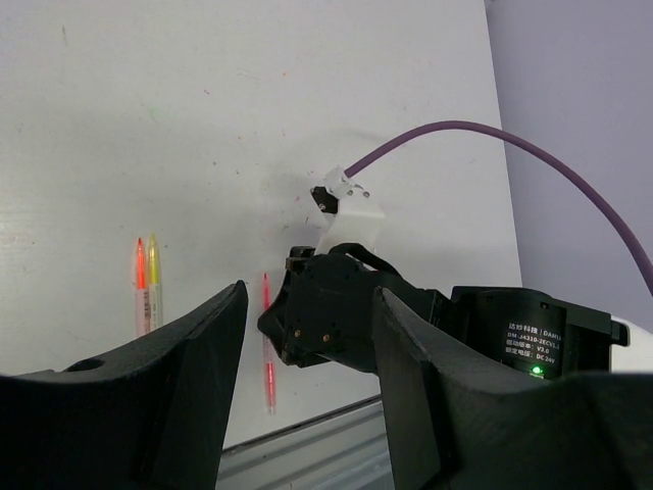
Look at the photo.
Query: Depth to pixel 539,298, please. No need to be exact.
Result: Close to 22 centimetres.
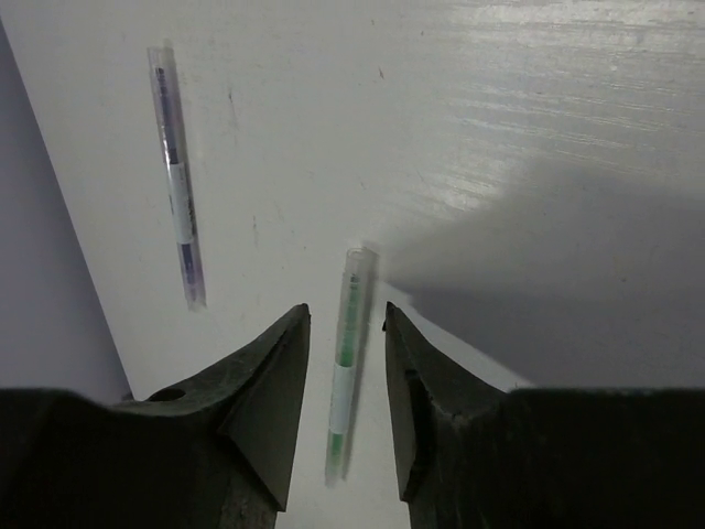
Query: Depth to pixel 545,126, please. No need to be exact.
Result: Close to 10 centimetres.
